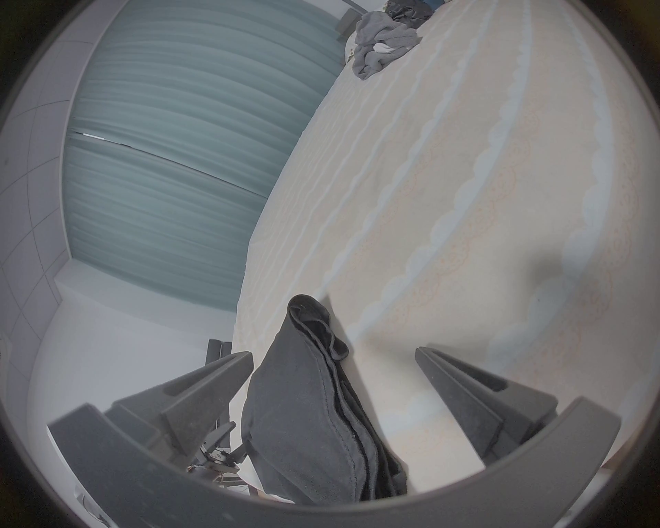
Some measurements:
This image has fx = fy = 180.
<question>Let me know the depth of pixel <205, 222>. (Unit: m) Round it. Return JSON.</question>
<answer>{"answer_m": 1.46}</answer>
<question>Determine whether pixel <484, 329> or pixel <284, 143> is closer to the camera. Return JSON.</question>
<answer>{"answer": "pixel <484, 329>"}</answer>
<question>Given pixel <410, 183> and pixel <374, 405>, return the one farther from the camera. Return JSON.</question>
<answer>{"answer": "pixel <410, 183>"}</answer>
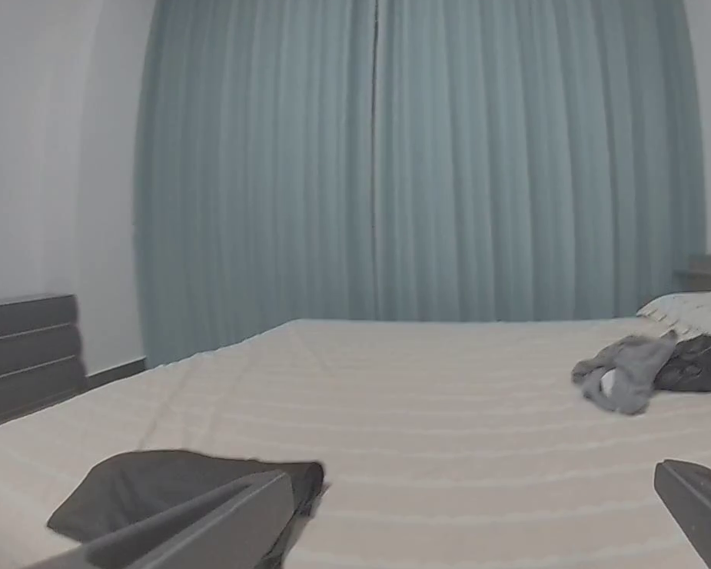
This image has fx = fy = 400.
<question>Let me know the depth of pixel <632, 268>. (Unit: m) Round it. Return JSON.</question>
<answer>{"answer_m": 1.61}</answer>
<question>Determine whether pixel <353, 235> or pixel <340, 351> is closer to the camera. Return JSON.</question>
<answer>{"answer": "pixel <340, 351>"}</answer>
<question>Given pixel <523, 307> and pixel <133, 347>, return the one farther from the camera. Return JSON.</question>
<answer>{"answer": "pixel <133, 347>"}</answer>
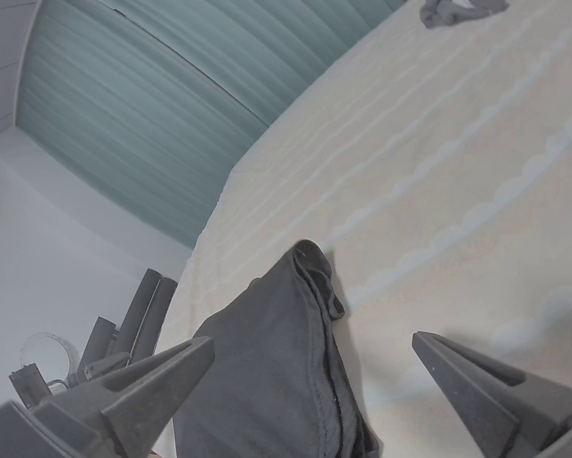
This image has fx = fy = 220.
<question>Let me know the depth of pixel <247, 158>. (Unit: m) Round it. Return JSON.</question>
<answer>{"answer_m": 1.17}</answer>
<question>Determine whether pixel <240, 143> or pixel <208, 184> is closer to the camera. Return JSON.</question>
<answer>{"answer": "pixel <240, 143>"}</answer>
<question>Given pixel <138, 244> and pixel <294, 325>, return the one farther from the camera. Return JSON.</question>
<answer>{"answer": "pixel <138, 244>"}</answer>
